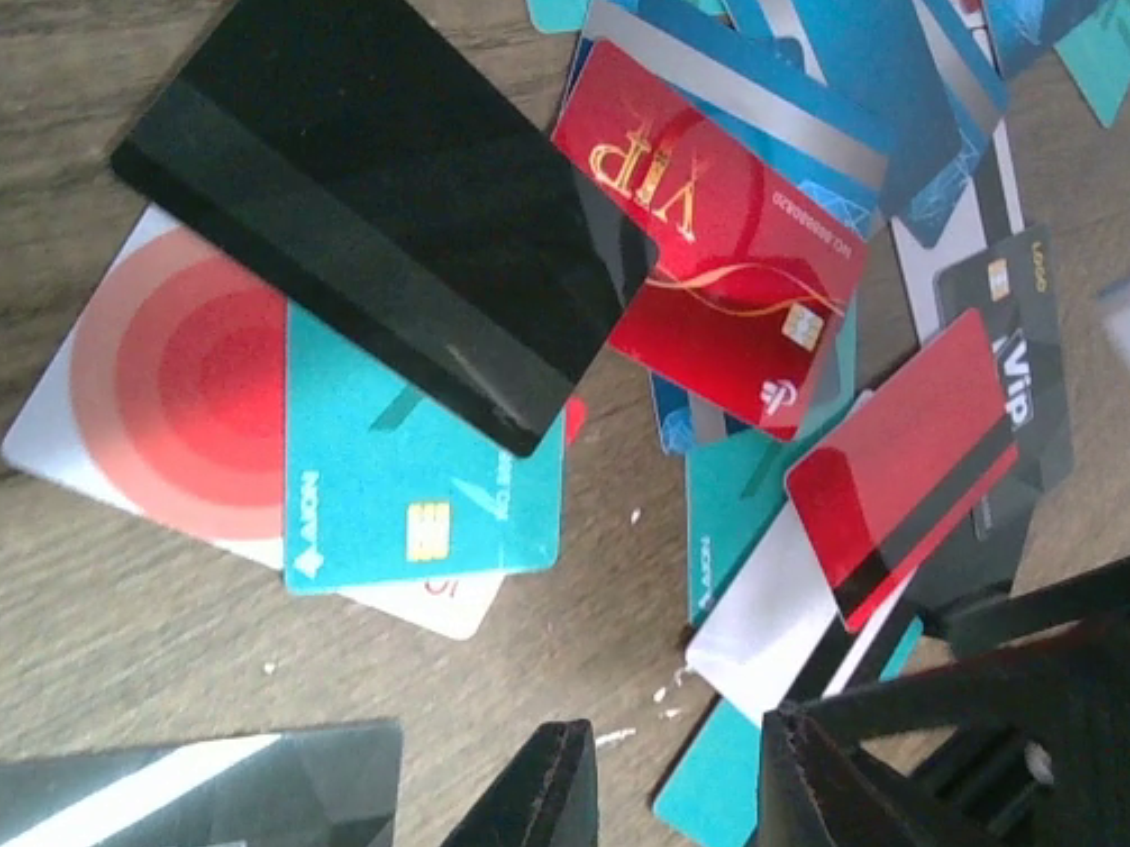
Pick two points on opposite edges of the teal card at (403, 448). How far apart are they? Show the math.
Actual size ≈ 5.3 cm
Edge pixels: (286, 448), (562, 448)
Size in pixels = 562 - 286 = 276 px
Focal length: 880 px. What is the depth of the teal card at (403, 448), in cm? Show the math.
Distance = focal length · actual size / size in pixels = 880 · 5.3 / 276 = 16.9 cm
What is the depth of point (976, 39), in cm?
23.7
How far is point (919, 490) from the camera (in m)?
0.250
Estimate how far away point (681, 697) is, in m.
0.213
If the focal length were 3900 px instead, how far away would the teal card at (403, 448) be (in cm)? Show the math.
Distance = focal length · actual size / size in pixels = 3900 · 5.3 / 276 = 74.9 cm
